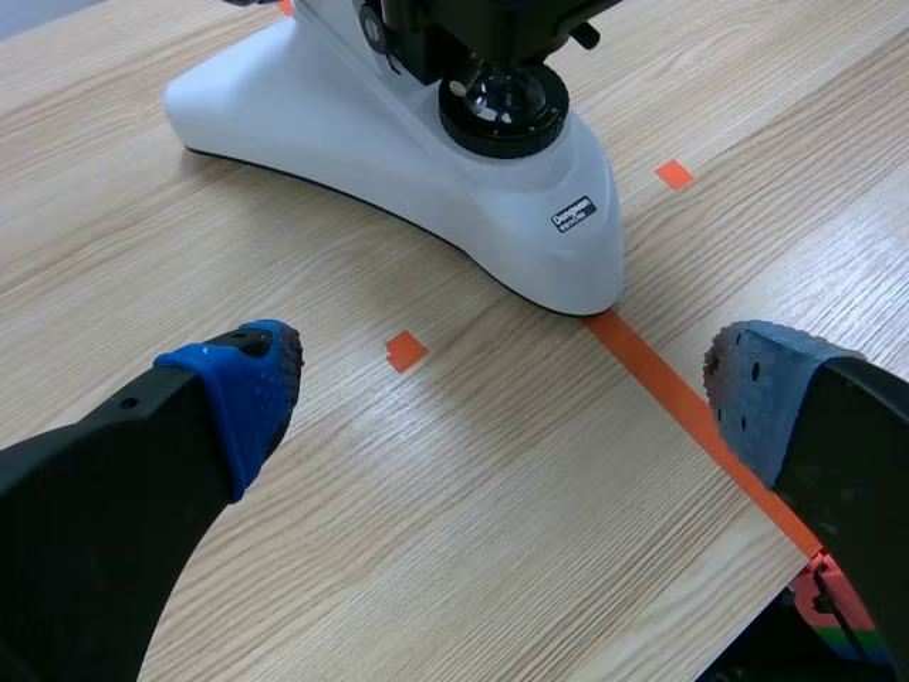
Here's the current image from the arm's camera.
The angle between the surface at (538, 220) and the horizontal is 18 deg.
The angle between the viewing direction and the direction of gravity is 27 deg.
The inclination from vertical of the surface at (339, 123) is 63 deg.
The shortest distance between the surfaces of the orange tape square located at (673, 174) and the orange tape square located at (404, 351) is 0.192 m.
